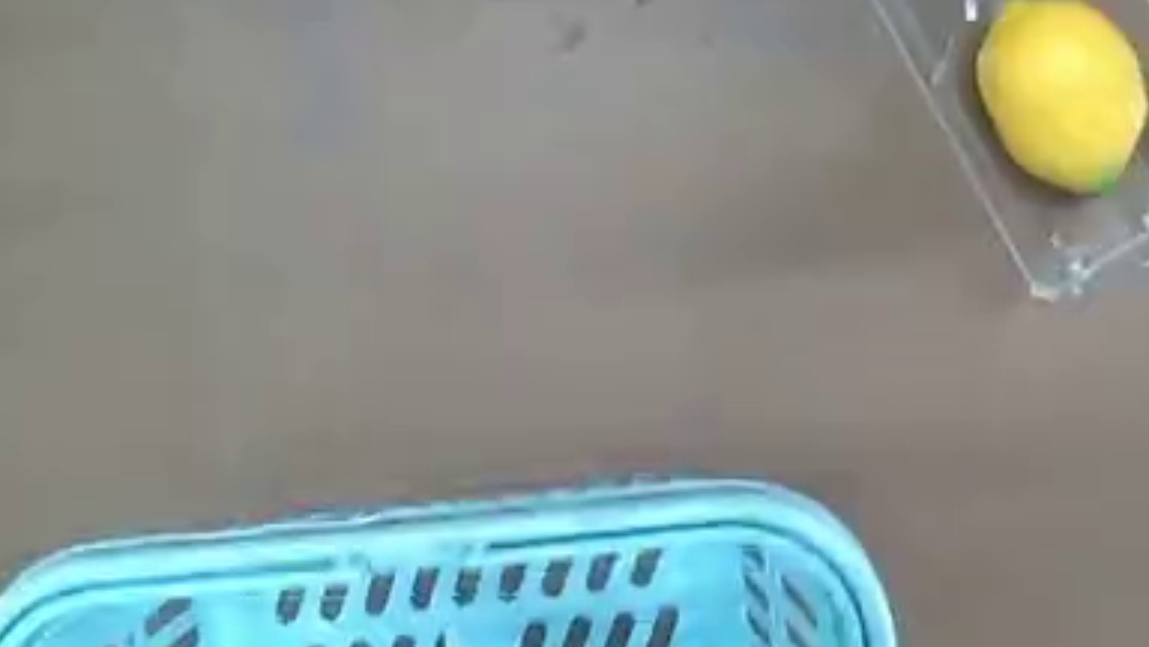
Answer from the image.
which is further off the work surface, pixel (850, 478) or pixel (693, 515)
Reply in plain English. Of pixel (850, 478) and pixel (693, 515), pixel (693, 515) is higher.
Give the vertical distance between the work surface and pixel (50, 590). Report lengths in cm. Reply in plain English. Relative to the work surface, the height of pixel (50, 590) is 18.0 cm.
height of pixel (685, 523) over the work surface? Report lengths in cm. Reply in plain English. Pixel (685, 523) is 17.9 cm above the work surface.
